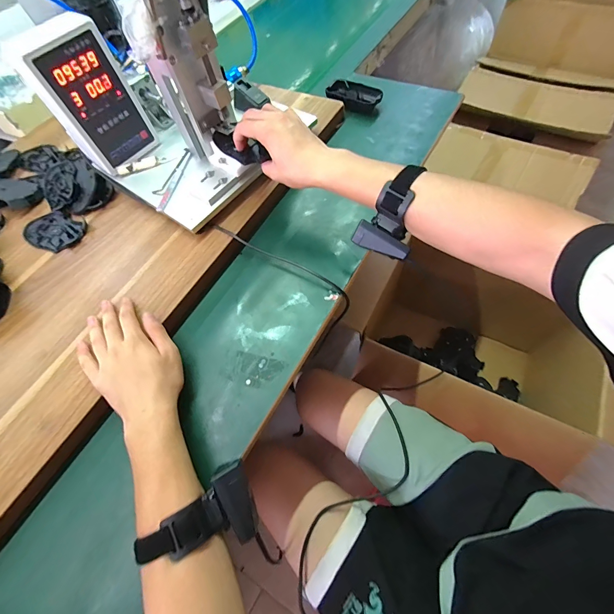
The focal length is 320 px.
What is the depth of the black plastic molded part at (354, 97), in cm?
63.7
